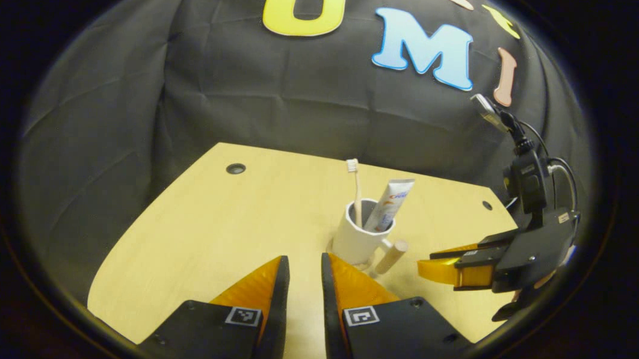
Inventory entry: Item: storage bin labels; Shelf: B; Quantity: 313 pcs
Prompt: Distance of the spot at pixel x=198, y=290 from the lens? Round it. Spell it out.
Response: Twenty-one centimetres

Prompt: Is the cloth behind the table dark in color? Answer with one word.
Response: Yes

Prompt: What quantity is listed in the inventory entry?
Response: 313 pcs

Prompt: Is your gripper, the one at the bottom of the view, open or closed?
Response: It is open.

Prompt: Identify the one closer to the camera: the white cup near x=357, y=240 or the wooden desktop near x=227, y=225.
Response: The white cup

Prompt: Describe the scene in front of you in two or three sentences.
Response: A light wooden table stands in front of a dark cloth backdrop decorated with large colorful letters. On the table is a white cup holding a toothbrush and a tube. My gripper's black and orange fingers are in the foreground, and another black and orange gripper reaches in from the right.

